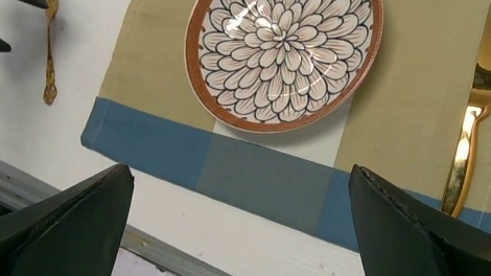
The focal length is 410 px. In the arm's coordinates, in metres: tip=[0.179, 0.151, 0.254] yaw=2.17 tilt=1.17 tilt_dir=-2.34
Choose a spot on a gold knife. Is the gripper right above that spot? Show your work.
Gold knife: pixel (477, 108)
Where the gripper would land: (366, 206)
Gap right in the image ≈ 0.096 m
Gap up in the image ≈ 0.079 m
Image right, in the arm's axes = (cos(yaw), sin(yaw)) = (cos(2.17), sin(2.17)) = (-0.564, 0.826)
Image up, in the arm's axes = (-sin(yaw), cos(yaw)) = (-0.826, -0.564)
Move = gap right · image right + gap up · image up = 0.096 · (-0.564, 0.826) + 0.079 · (-0.826, -0.564) = (-0.119, 0.035) m
Target = tip + move = (0.179, 0.151) + (-0.119, 0.035) = (0.060, 0.186) m
Distance to move = √((-0.119)² + 0.035²) = 0.124 m
Lined up (within 0.02 m)? 0.124 ≥ 0.02, so no
